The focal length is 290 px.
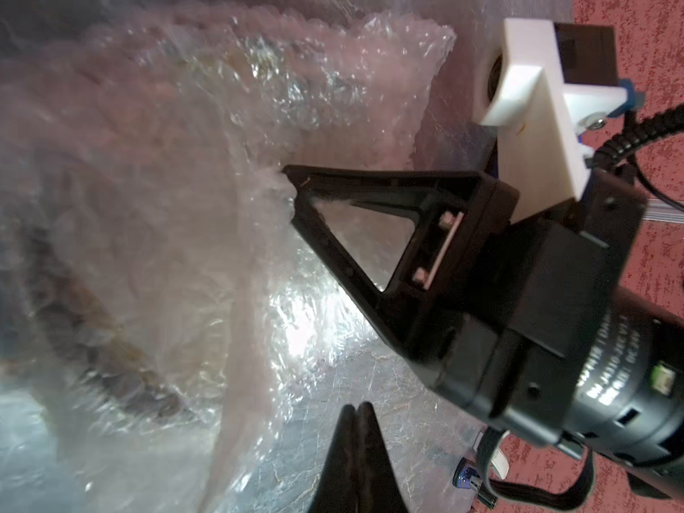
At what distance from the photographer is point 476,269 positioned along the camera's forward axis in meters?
0.094

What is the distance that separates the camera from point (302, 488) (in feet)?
0.660

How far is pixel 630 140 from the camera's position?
111 millimetres

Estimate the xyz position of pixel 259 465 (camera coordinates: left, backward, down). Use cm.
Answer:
(4.7, -17.0, 11.3)

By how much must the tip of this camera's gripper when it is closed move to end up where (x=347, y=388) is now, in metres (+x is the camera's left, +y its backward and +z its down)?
(0.001, -0.115, 0.041)

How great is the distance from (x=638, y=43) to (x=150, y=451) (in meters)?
0.673

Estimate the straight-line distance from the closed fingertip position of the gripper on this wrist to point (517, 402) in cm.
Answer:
5.0

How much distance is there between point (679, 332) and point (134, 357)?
0.194 m

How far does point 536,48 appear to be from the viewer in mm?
111

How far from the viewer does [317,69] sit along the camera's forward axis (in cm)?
13.5

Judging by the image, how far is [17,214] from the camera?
0.287ft

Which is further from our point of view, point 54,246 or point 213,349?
point 213,349

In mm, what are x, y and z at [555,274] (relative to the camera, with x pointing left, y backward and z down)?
(-54, -70, 4)

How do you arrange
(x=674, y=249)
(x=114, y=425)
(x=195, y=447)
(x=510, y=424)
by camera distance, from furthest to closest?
(x=674, y=249) > (x=195, y=447) > (x=114, y=425) > (x=510, y=424)

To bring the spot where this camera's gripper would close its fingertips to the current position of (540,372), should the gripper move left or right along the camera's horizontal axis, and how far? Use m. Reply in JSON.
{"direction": "right", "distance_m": 0.042}

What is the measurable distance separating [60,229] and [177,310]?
0.044 meters

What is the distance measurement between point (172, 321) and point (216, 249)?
1.25 inches

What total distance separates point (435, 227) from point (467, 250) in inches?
0.61

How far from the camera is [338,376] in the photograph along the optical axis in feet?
0.659

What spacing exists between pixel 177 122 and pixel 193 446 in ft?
0.435

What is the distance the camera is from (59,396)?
0.102m

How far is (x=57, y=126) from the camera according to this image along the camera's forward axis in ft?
0.292

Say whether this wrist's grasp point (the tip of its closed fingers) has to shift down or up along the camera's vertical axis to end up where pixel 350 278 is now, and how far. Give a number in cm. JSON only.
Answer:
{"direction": "up", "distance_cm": 4.2}

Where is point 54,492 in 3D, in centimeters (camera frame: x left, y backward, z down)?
(10.1, -10.8, 7.8)

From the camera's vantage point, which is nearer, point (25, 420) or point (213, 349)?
point (25, 420)

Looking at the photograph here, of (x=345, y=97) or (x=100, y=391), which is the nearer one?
(x=100, y=391)

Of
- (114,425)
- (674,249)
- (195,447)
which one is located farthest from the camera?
(674,249)
